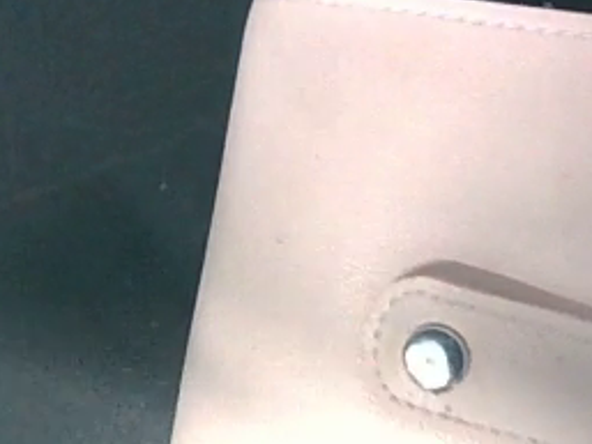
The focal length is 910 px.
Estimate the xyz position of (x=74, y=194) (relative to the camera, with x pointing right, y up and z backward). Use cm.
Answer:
(-4.5, 0.6, -19.1)

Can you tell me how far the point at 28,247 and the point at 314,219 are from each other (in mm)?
78

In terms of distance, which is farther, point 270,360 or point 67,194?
point 67,194

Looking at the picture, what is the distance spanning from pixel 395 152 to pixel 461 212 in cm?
1.5

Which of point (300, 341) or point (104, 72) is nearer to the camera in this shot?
point (300, 341)

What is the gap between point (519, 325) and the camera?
0.423 ft

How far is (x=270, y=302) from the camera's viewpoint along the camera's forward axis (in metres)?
0.151

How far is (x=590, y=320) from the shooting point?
0.129 meters

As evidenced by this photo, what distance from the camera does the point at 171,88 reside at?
17.9cm

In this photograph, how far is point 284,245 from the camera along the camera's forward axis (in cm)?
14.9

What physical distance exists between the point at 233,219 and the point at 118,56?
0.167 ft

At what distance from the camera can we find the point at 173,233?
18.0 centimetres

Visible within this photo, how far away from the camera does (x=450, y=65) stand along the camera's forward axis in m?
0.136

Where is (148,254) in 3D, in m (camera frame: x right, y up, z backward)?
(-0.029, -0.006, -0.183)

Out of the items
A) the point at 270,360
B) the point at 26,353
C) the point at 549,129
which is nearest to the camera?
the point at 549,129

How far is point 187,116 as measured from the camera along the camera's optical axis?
17.8cm

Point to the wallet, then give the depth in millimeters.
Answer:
[438,254], 136 millimeters
